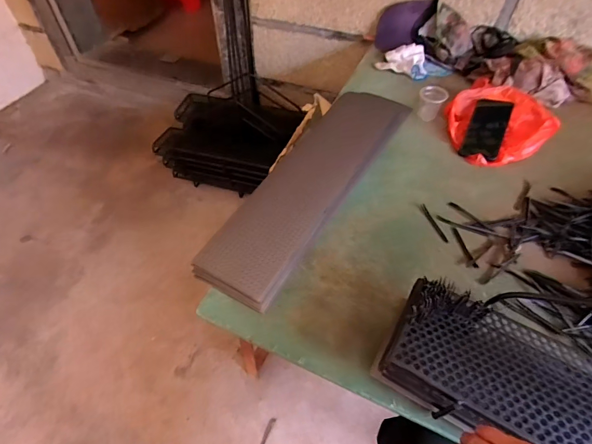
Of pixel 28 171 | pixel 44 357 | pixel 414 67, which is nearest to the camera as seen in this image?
pixel 414 67

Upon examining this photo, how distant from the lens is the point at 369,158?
0.763 meters

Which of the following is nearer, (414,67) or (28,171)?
(414,67)

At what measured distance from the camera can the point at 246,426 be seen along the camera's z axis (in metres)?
0.976

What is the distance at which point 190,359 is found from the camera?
1.084 metres

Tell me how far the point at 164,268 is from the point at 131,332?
0.764 ft

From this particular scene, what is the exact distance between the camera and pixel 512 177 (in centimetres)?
75.0

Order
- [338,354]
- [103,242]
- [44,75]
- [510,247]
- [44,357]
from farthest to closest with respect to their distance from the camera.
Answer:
[44,75] → [103,242] → [44,357] → [510,247] → [338,354]

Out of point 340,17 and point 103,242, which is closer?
point 340,17

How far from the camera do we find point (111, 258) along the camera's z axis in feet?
4.250

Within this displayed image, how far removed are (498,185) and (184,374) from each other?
3.168ft

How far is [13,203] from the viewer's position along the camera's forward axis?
57.31 inches

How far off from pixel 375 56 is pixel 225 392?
1052 mm

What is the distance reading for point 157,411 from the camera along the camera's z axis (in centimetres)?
99.7

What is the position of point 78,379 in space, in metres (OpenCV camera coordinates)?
(-0.649, 0.468, 1.034)

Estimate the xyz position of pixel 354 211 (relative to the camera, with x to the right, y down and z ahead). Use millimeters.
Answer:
(113, -21, 704)

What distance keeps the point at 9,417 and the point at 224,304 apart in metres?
0.902

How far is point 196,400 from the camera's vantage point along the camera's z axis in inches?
40.22

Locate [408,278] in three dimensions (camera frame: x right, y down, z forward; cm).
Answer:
(19.2, 9.7, 62.5)

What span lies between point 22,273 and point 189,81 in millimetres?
1071

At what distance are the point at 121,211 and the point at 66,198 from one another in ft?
0.922

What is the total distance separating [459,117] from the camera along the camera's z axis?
0.854 metres
